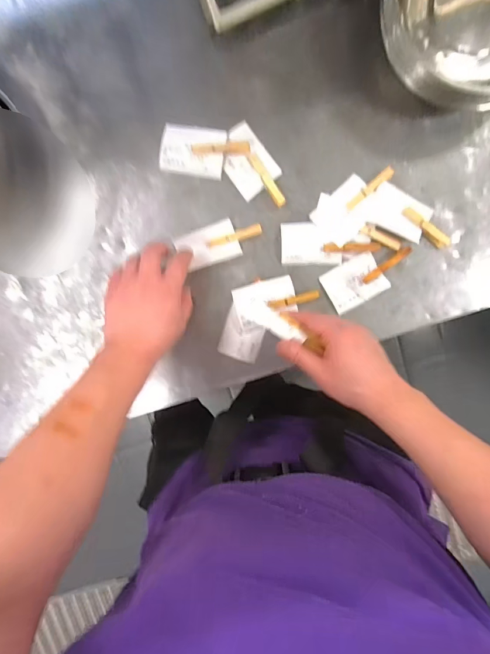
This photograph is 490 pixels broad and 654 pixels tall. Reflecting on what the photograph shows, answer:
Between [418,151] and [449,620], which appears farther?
[418,151]

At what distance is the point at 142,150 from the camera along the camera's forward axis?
0.483 meters

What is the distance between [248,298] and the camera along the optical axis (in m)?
0.488

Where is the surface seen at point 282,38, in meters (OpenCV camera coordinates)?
(0.045, -0.348, 0.461)

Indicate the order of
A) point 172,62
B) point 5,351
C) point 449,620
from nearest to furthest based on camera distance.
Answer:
1. point 449,620
2. point 172,62
3. point 5,351

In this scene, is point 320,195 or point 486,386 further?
point 486,386

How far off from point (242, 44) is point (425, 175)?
0.908 feet

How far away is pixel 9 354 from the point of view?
0.516 m

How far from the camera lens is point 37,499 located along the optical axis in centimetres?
27.8

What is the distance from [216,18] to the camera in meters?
0.431

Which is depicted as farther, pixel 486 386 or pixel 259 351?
pixel 486 386

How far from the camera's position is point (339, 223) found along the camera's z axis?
0.485 meters

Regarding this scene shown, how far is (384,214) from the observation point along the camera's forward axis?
0.483m

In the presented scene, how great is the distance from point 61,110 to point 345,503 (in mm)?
539

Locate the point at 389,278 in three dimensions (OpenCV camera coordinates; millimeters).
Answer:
(189, -63, 499)

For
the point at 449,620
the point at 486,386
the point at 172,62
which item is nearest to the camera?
the point at 449,620

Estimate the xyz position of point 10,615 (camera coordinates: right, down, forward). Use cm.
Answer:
(-14.7, 18.1, 24.0)

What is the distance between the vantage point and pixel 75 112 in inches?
18.62

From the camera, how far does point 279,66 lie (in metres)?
0.468

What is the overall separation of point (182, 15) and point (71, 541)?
1.831 ft

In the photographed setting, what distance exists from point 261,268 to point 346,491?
0.282m

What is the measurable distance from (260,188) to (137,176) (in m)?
0.157

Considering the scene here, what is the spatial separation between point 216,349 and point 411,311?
26.3 cm
